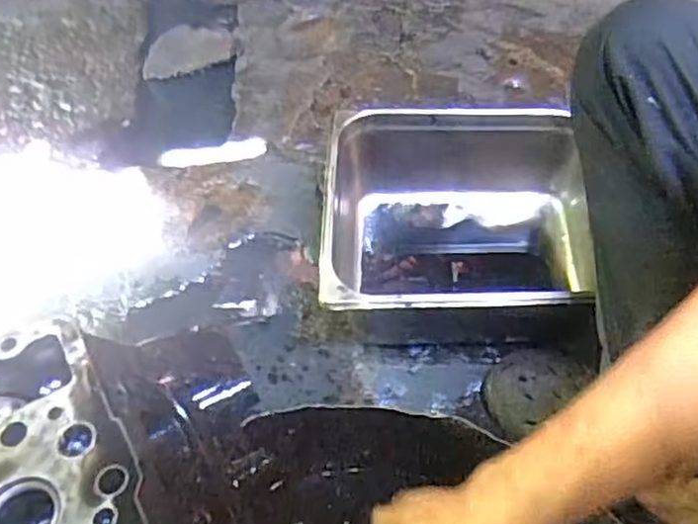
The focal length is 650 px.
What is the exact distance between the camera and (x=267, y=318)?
0.810 meters

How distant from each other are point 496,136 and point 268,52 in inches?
18.29

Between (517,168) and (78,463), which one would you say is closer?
(78,463)

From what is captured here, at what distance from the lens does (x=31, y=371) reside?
47.2cm

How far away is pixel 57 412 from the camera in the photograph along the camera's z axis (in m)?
0.435

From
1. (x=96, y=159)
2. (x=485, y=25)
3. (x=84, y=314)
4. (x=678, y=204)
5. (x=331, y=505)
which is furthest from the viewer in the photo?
(x=485, y=25)

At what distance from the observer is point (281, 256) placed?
0.858 m

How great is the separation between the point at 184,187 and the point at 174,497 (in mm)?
561

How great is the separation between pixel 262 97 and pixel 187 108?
11.2cm

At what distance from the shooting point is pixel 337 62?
3.477 feet

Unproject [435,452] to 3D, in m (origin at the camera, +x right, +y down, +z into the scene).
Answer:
(0.090, 0.191, 0.672)

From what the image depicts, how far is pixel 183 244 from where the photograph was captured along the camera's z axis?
2.898ft

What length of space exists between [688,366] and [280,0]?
1040mm

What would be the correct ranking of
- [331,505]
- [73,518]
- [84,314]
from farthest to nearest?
1. [84,314]
2. [331,505]
3. [73,518]

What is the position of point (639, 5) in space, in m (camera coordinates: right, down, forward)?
(0.222, -0.197, 0.460)

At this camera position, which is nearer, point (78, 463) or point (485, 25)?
point (78, 463)

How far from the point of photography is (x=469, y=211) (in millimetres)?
864

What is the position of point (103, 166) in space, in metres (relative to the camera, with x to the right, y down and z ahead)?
(-0.337, -0.137, 0.971)

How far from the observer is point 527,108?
749 millimetres

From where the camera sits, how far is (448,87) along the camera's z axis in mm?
1001

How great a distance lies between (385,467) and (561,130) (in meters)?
0.440

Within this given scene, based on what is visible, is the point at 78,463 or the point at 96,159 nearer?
the point at 78,463

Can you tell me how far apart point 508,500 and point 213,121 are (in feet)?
2.597
